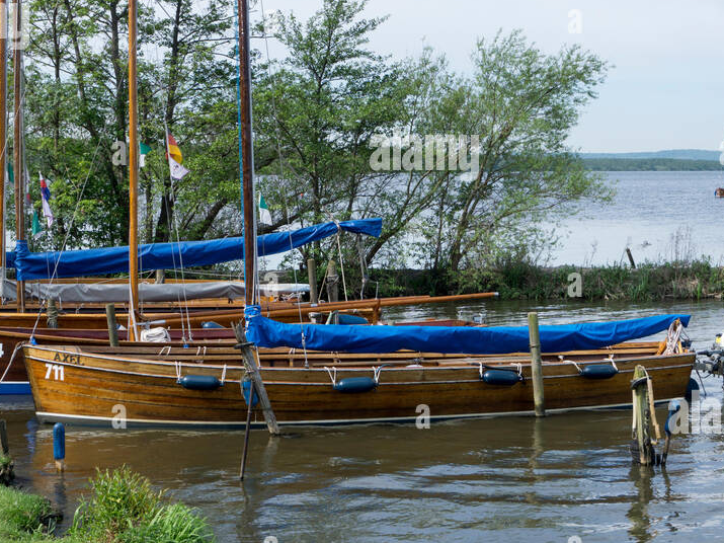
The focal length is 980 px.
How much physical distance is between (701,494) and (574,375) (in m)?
5.36

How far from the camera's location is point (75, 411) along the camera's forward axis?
18676mm

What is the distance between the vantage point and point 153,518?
34.4ft

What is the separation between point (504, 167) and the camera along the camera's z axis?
126 feet

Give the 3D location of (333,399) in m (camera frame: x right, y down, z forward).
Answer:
(-0.51, 2.35, 18.46)

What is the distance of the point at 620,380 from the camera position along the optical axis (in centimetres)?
1957

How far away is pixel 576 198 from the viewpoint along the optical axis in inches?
1478

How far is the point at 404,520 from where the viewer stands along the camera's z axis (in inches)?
521

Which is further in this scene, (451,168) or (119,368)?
(451,168)

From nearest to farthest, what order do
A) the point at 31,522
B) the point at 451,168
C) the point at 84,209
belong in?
the point at 31,522 < the point at 84,209 < the point at 451,168

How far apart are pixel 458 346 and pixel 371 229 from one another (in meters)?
5.33

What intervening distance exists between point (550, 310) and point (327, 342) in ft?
56.5

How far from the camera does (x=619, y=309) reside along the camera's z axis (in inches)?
1325

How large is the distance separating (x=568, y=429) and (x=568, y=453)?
180cm

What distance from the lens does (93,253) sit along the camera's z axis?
78.5 ft

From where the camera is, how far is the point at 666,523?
1286cm

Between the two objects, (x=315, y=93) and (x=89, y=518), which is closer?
(x=89, y=518)

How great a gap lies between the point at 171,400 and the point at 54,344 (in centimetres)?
350

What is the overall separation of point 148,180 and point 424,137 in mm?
11591

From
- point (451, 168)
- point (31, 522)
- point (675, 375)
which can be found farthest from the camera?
point (451, 168)

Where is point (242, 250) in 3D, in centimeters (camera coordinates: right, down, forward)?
(-304, -55, 2544)

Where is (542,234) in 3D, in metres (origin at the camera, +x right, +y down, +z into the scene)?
(7.03, -1.44, 38.03)

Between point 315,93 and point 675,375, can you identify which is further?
point 315,93
